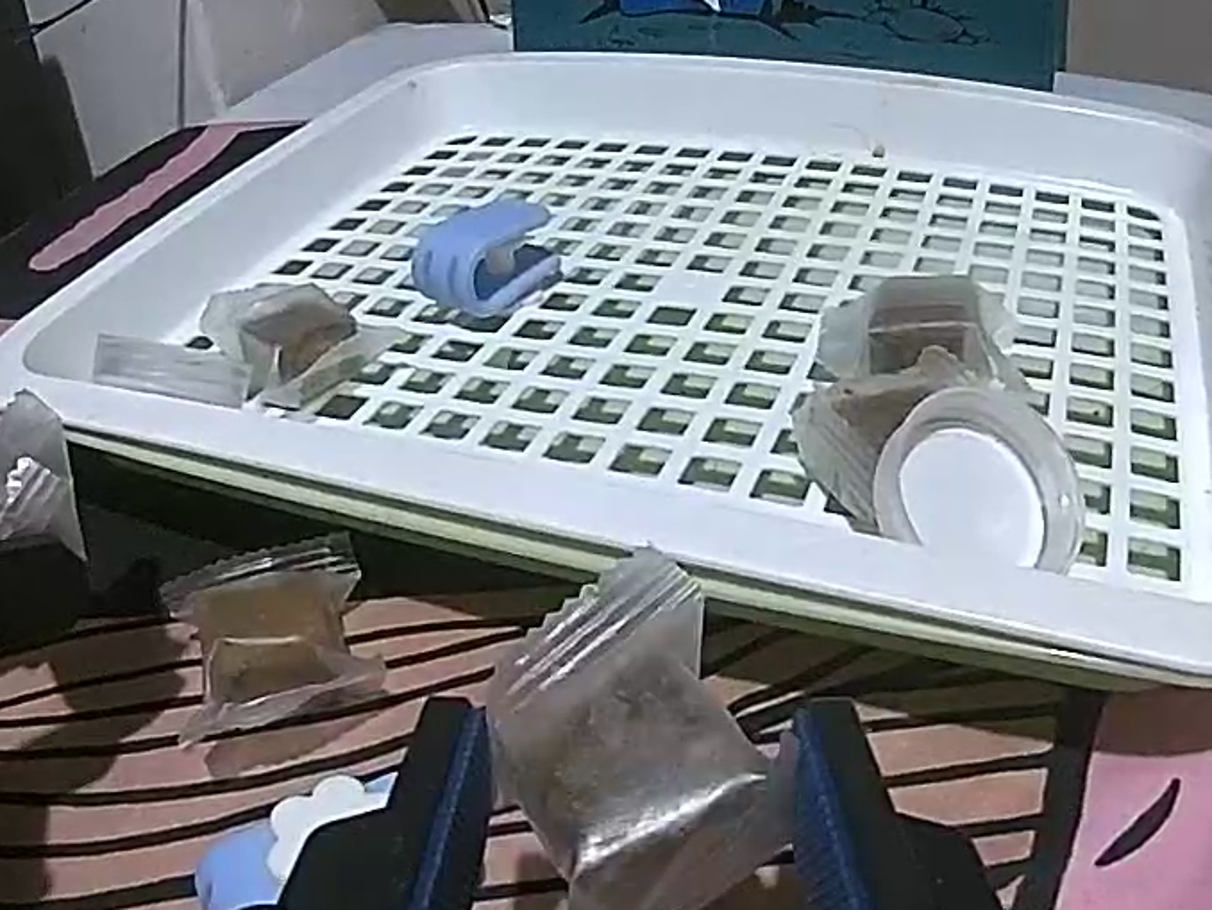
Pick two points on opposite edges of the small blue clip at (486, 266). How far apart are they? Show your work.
Actual size ≈ 2.8 cm
Endpoints: (469, 210), (501, 313)
Size in the image = sqrt((501 - 469)^2 + (313 - 210)^2) = 108 px
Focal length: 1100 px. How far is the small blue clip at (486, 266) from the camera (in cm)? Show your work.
Distance = focal length * actual size / size in the image = 1100 * 2.8 / 108 = 28.5 cm
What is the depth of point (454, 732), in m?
0.11
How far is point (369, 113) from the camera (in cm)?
38.5
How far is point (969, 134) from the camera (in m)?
0.35
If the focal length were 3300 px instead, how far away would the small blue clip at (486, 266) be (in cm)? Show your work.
Distance = focal length * actual size / size in the image = 3300 * 2.8 / 108 = 85.6 cm
